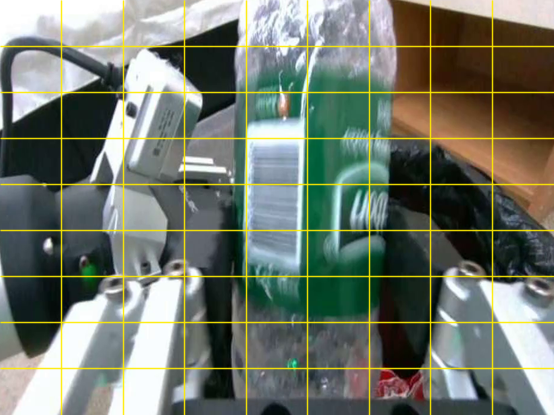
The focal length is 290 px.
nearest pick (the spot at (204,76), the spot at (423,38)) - The spot at (204,76).
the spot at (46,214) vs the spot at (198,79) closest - The spot at (46,214).
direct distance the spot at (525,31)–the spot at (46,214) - 964 mm.
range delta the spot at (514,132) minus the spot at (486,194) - 443 mm.
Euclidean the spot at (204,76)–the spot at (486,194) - 563 mm.
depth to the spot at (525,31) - 704 mm.
